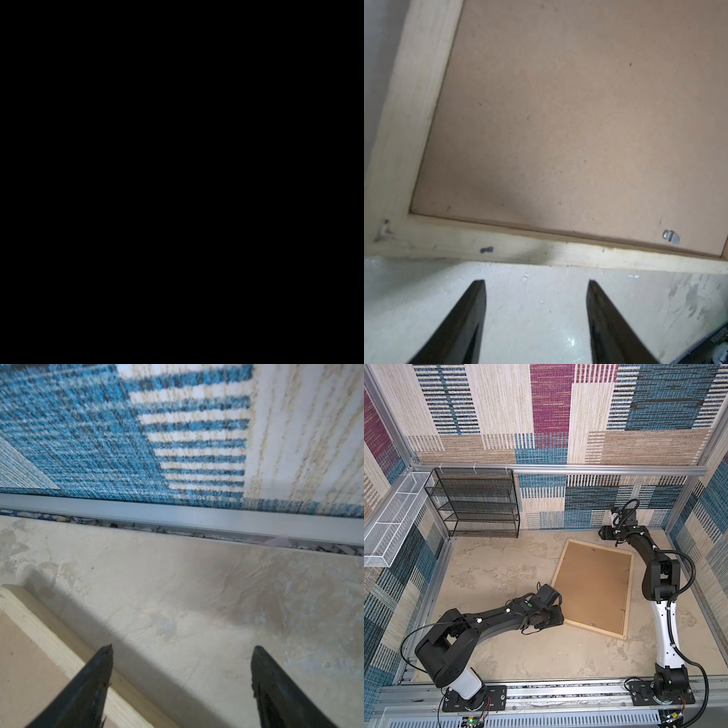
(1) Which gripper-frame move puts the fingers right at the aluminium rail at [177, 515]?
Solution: 0.2 centimetres left; 1.9 centimetres up; 13.3 centimetres forward
